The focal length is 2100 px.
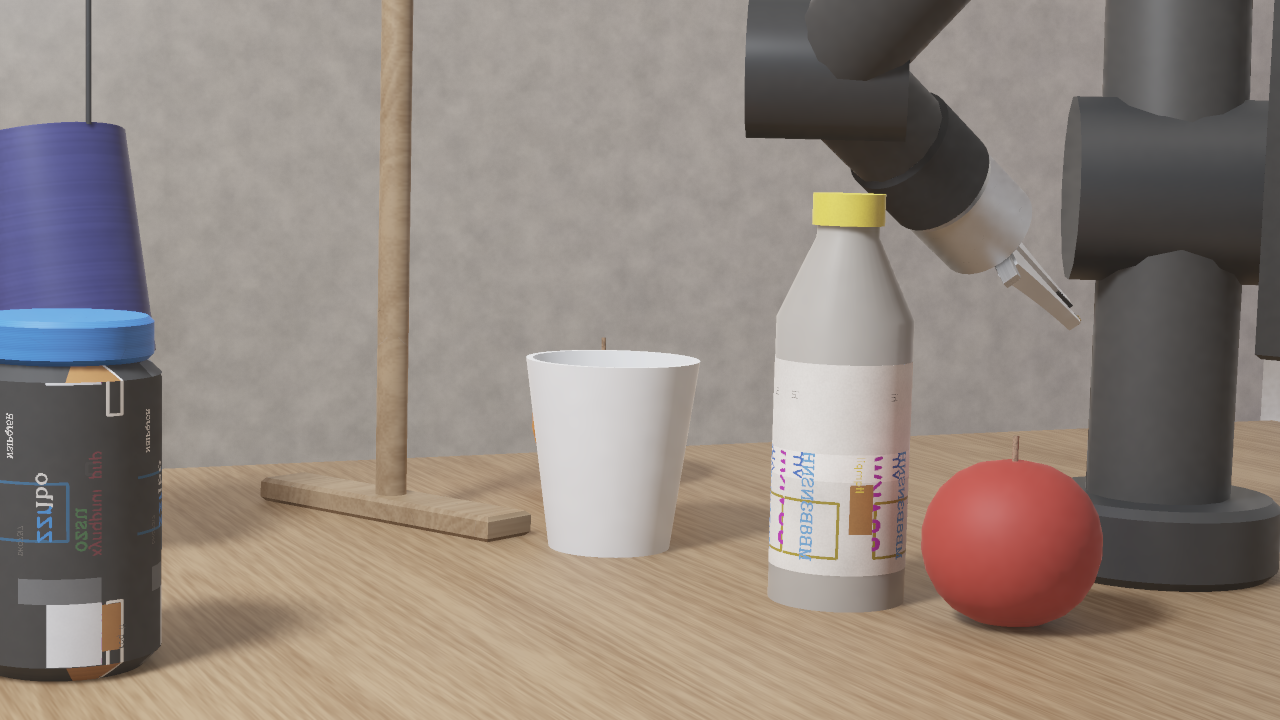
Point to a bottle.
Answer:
[841,419]

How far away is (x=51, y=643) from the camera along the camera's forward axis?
0.710 metres

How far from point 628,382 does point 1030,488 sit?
204mm

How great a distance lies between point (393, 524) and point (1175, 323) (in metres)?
0.382

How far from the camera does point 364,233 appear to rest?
4049 mm

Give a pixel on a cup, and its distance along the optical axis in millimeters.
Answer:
(611, 447), 944 millimeters

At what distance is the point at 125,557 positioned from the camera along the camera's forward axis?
720 millimetres

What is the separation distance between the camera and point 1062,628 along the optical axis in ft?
2.747

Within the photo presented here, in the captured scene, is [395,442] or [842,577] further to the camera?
[395,442]

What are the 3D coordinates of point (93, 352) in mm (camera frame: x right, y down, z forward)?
(-184, -3, 708)

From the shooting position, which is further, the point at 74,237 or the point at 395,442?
the point at 395,442

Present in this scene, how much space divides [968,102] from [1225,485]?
11.377 ft

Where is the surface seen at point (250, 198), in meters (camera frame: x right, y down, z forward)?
(-0.739, -0.307, 3.988)

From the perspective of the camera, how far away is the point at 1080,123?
3.019 ft

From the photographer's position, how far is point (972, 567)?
0.811m

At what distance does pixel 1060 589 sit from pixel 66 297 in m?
0.421

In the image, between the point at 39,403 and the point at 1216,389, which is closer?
the point at 39,403

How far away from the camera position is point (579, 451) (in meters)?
0.948

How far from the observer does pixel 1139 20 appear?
3.040ft
